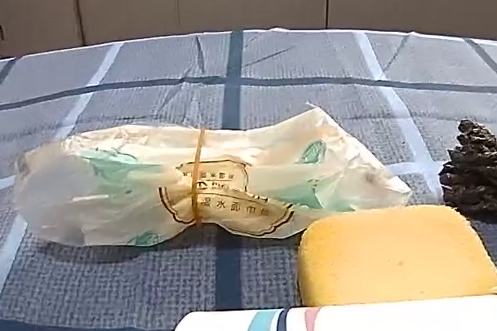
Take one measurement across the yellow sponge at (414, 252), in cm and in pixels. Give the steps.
True size ≈ 6.8 cm
Opposite edges: (297, 262), (484, 247)
Size in pixels = √((484 - 297)² + (262 - 247)²) = 188 px
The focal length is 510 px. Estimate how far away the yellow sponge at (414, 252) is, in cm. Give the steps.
Distance from the camera = focal length × true size / size in pixels = 510 × 6.8 / 188 = 18.4 cm
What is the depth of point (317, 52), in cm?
37.5
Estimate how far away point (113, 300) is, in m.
0.191
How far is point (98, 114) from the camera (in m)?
0.295
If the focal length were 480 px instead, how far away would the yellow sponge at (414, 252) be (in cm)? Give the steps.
Distance from the camera = focal length × true size / size in pixels = 480 × 6.8 / 188 = 17.4 cm
